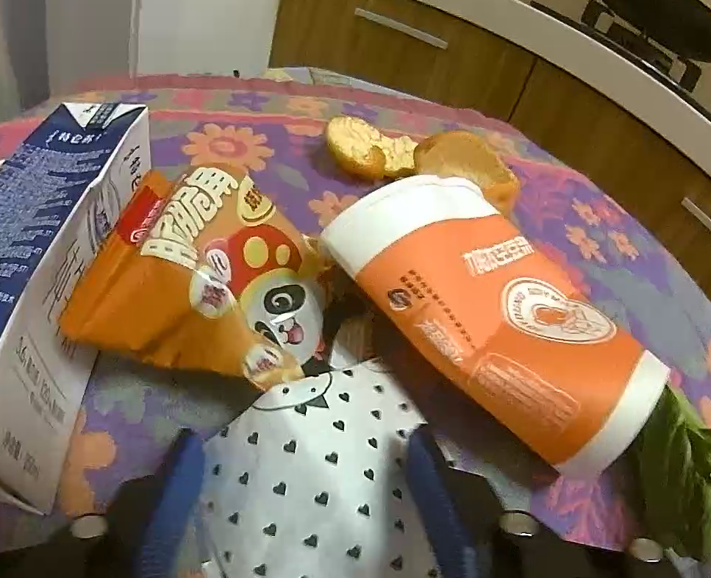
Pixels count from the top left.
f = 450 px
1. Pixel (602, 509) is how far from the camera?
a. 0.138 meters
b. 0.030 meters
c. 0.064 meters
a. 0.138 meters
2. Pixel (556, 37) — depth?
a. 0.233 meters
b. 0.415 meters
b. 0.415 meters
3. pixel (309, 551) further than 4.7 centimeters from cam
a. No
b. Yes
b. Yes
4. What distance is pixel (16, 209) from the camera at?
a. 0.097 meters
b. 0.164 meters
a. 0.097 meters
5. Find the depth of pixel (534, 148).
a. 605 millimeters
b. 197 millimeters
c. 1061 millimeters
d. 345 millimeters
d. 345 millimeters
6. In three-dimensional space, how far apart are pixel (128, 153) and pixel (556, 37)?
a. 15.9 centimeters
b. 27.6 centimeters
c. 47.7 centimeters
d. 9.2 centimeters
c. 47.7 centimeters
